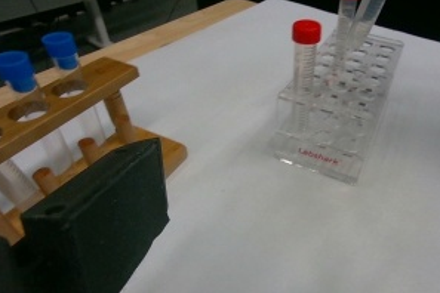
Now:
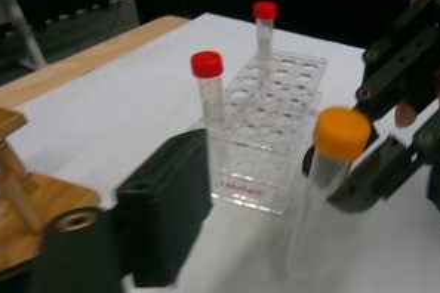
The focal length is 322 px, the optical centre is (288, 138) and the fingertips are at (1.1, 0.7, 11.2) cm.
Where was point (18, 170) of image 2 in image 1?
[127, 118]
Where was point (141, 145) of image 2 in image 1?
[220, 111]
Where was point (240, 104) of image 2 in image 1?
[322, 77]
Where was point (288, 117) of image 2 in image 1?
[369, 92]
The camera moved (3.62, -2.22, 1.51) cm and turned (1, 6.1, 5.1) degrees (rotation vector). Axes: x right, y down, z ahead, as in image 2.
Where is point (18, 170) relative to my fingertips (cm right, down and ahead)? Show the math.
In image 1: (127, 118)
Lens distortion: small
With the camera's turn undone = (127, 118) rotated by (-1, -6.1, -5.1) degrees = (81, 139)
Shift in x = 81 - 18 = 63 px
Pixels from centre = 81 - 288 = -207 px
Depth = (focal length × move right - pixels from centre × move ahead) / shift = (322 × 3.62 - (-207) × 1.51) / 63 = (1165.64 - (-312.57)) / 63 = 1478.21 / 63 = 23.5 cm
Right of the camera ≈ -20.0 cm
Down from the camera ≈ 2.4 cm
Offset = (right, down, depth) - fingertips = (-20.0, 2.4, 23.5) - (1.1, 0.7, 11.2) = (-21.1, 1.7, 12.3) cm
Would the fingertips close on that exact spot? no
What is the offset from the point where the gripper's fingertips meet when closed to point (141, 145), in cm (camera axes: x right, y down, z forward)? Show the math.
In image 1: (220, 111)
Lens distortion: small
With the camera's turn undone = (220, 111) rotated by (-1, -6.1, -5.1) degrees = (181, 124)
Shift in x = 181 - 141 = 40 px
Pixels from centre = 181 - 288 = -107 px
Depth = (focal length × move right - pixels from centre × move ahead) / shift = (322 × 3.62 - (-107) × 1.51) / 40 = (1165.64 - (-161.57)) / 40 = 1327.21 / 40 = 33.2 cm
Right of the camera = (x - centre x) × depth / focal length = (141 - 288) × 33.2 / 322 = -15.2 cm
Down from the camera = (y - centre y) × depth / focal length = (145 - 138) × 33.2 / 322 = 0.7 cm
Offset = (right, down, depth) - fingertips = (-15.2, 0.7, 33.2) - (1.1, 0.7, 11.2) = (-16.3, 0.0, 22.0) cm
Would the fingertips close on that exact spot? no
